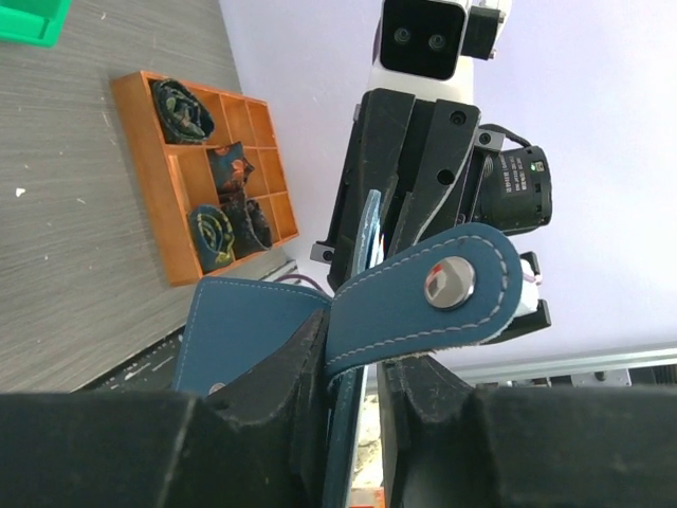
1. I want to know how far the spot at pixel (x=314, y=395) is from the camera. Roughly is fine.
Approx. 3 inches.
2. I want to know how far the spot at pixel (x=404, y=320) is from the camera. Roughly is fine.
Approx. 4 inches.
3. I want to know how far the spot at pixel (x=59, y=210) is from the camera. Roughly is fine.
Approx. 18 inches.
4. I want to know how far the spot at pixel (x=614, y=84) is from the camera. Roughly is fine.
Approx. 29 inches.
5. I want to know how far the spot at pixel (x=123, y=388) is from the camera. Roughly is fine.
Approx. 20 inches.
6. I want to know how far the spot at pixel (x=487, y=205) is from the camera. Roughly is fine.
Approx. 12 inches.
